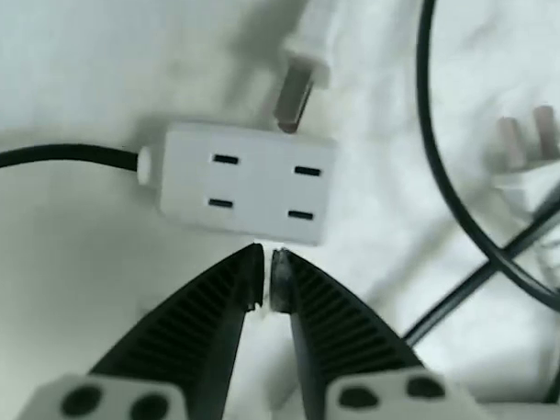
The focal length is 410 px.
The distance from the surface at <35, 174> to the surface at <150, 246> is 3.8 cm.
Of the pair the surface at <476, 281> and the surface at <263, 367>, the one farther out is the surface at <263, 367>.
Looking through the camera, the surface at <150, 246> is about 12.8 cm away.
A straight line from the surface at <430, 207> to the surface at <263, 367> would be 7.4 cm long.
